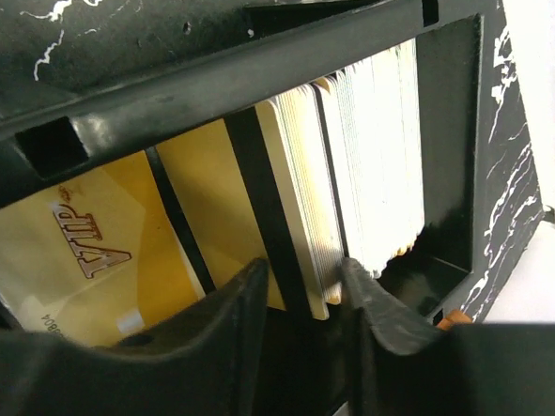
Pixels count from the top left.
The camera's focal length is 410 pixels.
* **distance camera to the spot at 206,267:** 0.168 metres
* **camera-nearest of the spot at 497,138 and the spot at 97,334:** the spot at 97,334
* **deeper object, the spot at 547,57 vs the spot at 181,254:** the spot at 547,57
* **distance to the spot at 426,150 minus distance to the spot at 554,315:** -0.261 metres
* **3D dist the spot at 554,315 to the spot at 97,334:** 0.456 metres
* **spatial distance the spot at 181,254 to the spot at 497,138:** 0.266 metres
